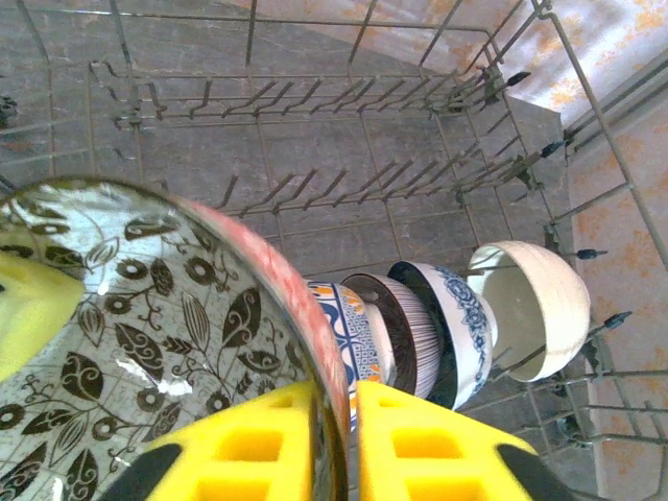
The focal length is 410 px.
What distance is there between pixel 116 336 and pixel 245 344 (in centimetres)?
4.7

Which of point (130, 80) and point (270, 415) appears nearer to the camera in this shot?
point (270, 415)

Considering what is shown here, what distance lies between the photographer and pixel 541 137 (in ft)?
1.801

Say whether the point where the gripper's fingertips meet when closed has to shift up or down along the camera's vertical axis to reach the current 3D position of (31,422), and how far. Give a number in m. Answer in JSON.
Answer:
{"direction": "down", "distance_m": 0.021}

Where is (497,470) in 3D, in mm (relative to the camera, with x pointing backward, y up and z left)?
(-58, -32, -23)

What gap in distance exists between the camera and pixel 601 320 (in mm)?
509

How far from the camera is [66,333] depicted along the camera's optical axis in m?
0.129

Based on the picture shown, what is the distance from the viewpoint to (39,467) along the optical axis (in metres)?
0.129

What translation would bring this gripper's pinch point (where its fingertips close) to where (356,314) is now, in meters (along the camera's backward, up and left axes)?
(-0.168, -0.008, -0.011)

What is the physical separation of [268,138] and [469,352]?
0.974 feet

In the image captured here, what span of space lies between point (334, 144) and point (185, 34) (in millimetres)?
206

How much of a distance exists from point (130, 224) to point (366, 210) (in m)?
0.335

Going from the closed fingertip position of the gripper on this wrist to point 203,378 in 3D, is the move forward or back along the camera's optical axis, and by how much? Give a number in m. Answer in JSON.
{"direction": "forward", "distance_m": 0.043}

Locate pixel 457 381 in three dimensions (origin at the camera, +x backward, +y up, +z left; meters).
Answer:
(-0.259, -0.086, -0.076)

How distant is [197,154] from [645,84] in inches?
20.88

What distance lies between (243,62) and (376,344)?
1.180ft

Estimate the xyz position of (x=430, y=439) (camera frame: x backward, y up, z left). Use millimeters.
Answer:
(-71, -34, -16)

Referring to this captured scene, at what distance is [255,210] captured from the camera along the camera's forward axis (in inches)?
15.74

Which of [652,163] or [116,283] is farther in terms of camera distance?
[652,163]

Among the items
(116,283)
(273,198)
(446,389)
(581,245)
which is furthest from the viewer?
(581,245)

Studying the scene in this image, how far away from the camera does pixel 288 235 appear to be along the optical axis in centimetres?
40.1

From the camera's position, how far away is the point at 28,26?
403 mm

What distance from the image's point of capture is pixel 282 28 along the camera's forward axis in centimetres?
49.1

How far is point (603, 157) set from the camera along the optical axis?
0.562 m

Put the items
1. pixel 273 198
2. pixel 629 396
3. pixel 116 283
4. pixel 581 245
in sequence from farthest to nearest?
pixel 581 245
pixel 629 396
pixel 273 198
pixel 116 283

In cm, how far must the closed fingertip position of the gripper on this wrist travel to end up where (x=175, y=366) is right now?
7.2

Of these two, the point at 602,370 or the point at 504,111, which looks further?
the point at 504,111
